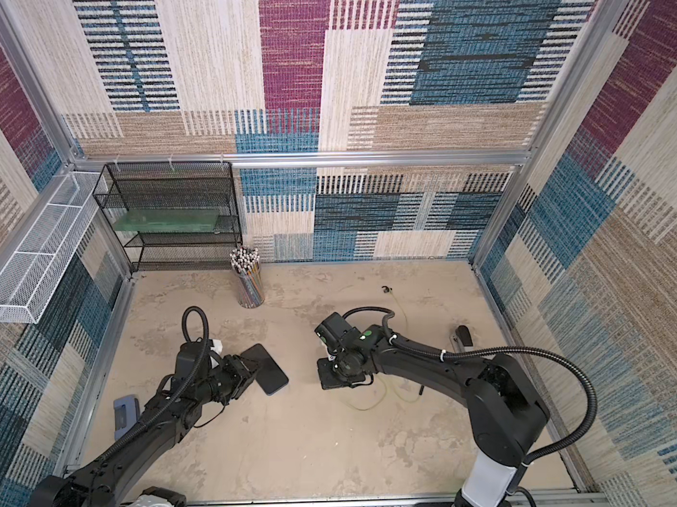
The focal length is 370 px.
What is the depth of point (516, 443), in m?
0.476
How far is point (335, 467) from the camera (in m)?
0.834
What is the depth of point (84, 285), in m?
1.020
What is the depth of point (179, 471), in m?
0.823
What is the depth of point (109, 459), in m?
0.483
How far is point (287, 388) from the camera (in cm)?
95.0
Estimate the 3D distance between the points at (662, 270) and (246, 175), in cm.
91.3
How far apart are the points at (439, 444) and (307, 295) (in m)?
0.550
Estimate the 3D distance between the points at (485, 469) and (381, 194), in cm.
76.9
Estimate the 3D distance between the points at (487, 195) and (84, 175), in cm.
113.2
